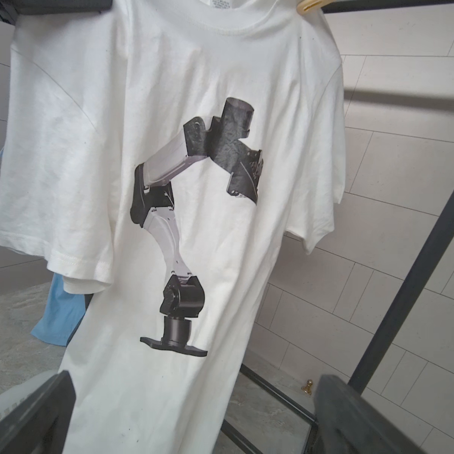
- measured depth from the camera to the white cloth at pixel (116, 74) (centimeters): 26.2
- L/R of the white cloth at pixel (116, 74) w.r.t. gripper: left
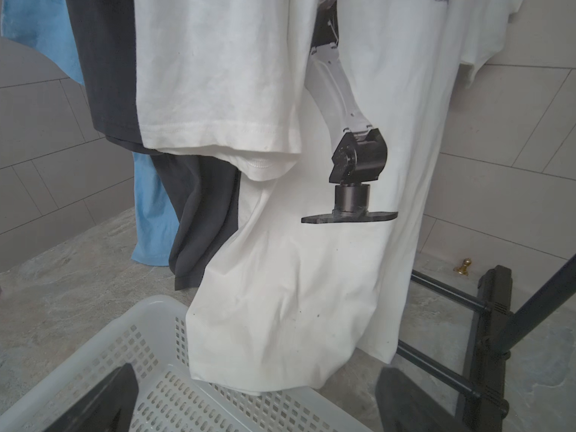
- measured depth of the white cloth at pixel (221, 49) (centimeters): 21.2
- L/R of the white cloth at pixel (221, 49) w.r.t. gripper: left
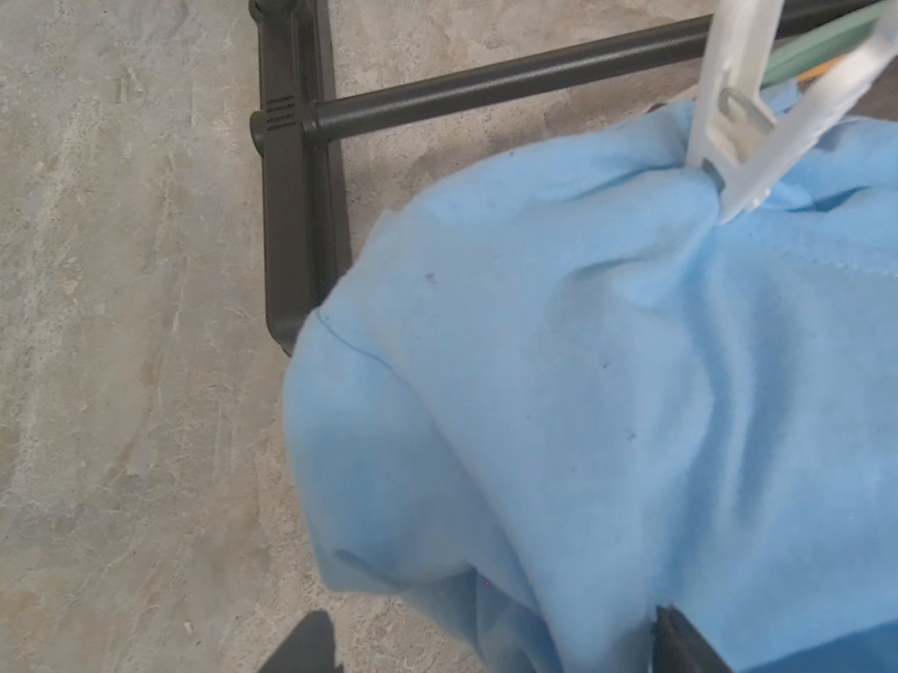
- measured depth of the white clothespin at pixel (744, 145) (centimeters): 11.9
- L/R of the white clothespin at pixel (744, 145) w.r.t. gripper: right
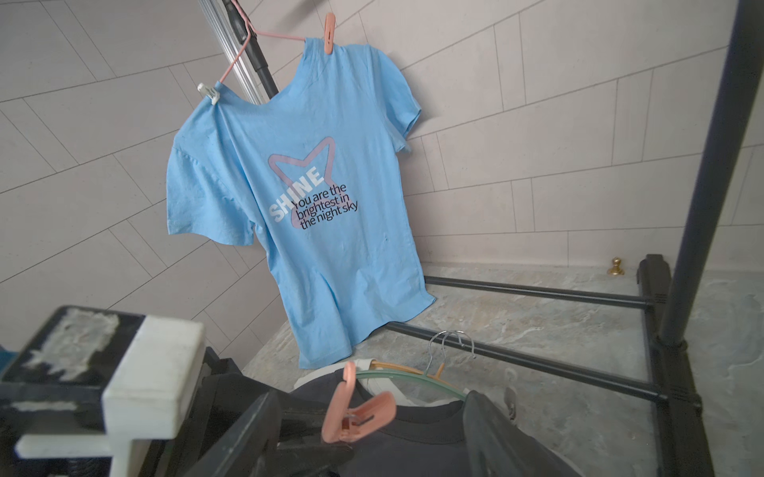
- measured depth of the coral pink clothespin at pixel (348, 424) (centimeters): 17.7
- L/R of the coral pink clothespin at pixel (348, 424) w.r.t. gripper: left
